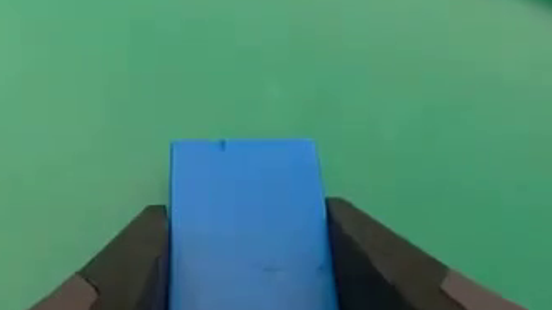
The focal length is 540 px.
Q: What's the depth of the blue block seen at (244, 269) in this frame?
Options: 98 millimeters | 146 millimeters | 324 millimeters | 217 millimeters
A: 98 millimeters
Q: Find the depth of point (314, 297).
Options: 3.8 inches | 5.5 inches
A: 3.8 inches
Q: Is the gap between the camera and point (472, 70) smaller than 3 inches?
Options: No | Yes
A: No
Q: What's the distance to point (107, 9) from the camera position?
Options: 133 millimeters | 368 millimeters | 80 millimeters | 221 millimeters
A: 133 millimeters
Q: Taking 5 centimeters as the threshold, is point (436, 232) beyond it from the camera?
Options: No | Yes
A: Yes
